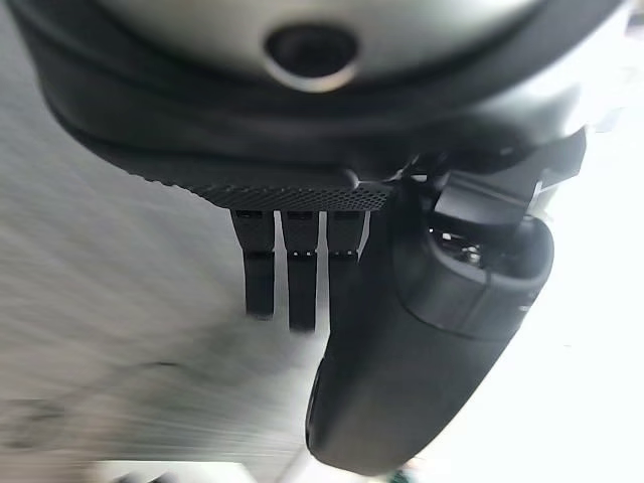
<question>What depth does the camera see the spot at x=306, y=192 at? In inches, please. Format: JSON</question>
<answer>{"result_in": 3.5}</answer>
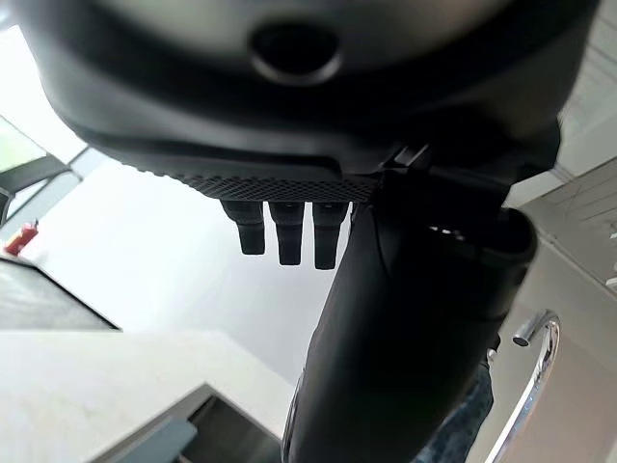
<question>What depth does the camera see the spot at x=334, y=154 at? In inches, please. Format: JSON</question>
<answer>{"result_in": 2.6}</answer>
